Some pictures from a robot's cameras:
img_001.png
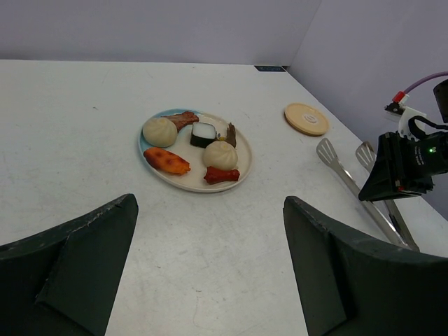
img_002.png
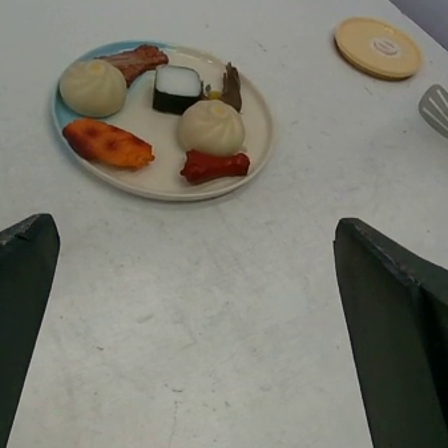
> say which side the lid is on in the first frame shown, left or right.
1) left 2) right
2
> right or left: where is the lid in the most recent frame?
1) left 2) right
2
